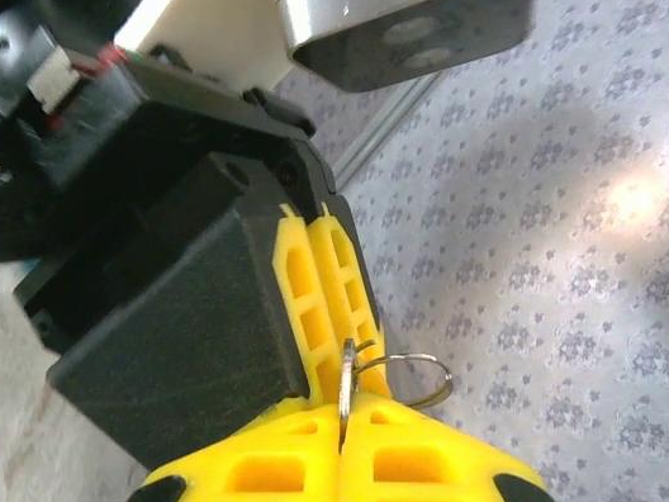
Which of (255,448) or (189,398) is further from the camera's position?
(189,398)

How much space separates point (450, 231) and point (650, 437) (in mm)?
377

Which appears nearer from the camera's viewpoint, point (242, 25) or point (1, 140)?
point (1, 140)

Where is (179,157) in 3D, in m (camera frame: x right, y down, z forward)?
(-0.030, -0.018, 0.095)

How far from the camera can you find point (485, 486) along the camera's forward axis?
6.0 centimetres

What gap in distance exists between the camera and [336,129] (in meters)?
0.888

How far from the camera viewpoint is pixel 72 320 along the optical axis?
114 mm

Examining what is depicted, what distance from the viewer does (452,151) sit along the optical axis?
816mm

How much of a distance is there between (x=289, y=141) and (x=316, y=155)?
0.039 ft

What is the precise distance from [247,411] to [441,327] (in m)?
0.726

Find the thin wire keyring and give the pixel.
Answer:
(414, 380)

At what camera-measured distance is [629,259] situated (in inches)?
24.13

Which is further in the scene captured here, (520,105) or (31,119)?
(520,105)

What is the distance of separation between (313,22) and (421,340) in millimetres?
768

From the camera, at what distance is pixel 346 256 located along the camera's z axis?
0.129 metres

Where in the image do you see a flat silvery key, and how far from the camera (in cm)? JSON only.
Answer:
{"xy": [345, 387], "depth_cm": 8.9}

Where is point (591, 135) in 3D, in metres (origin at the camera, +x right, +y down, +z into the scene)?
(0.346, -0.157, 0.661)

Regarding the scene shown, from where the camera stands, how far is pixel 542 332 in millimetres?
677

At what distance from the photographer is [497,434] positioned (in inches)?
27.72
